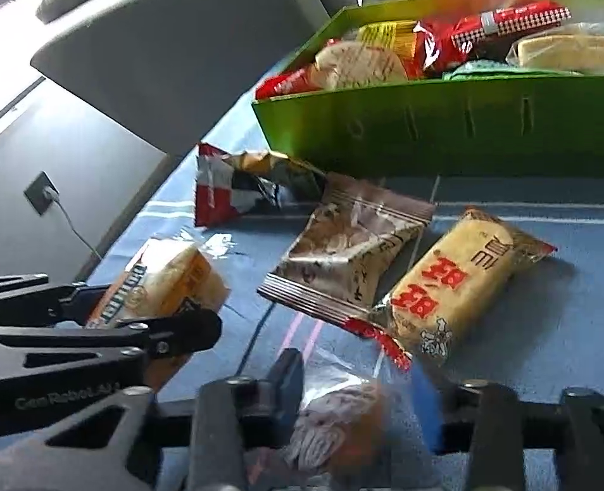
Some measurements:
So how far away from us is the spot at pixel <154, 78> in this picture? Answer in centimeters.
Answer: 79.6 cm, roughly.
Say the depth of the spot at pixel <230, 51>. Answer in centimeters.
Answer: 71.1 cm, roughly.
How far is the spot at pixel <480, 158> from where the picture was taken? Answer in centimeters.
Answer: The depth is 27.3 cm.
